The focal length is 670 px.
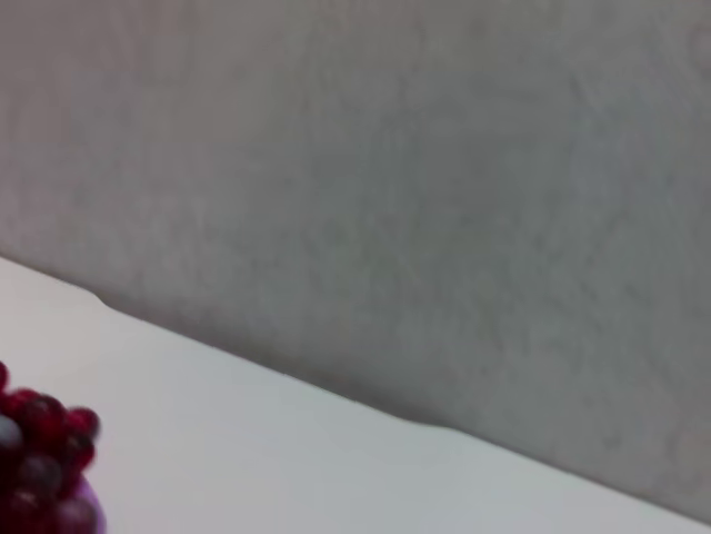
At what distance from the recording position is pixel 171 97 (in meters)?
0.679

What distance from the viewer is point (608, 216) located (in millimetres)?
541

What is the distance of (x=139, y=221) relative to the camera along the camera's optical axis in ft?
2.326

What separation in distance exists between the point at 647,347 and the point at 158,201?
48.4 centimetres

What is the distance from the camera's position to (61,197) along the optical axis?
741mm

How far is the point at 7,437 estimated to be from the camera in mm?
250

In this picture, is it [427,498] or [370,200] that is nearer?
[427,498]

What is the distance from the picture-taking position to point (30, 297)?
0.654 m

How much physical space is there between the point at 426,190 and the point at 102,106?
1.186ft

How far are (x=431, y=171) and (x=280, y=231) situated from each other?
0.526 ft

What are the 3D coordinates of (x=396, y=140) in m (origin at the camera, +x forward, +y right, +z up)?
(0.600, 0.029, 0.114)

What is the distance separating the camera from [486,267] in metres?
0.581

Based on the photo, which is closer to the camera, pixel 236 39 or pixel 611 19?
pixel 611 19

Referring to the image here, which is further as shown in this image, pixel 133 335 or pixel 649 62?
pixel 133 335

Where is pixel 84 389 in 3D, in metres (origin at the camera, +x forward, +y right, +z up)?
(0.498, -0.204, -0.089)

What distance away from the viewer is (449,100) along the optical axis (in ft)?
1.902

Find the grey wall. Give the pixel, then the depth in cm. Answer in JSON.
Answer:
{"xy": [388, 168], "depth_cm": 60.5}

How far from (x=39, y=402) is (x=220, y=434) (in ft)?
0.746
